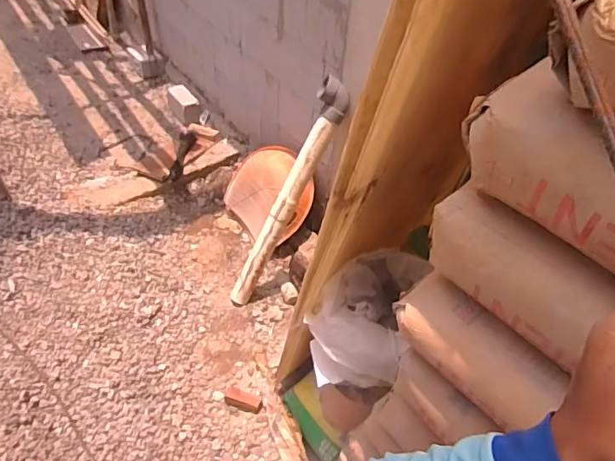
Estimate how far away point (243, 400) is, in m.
1.637
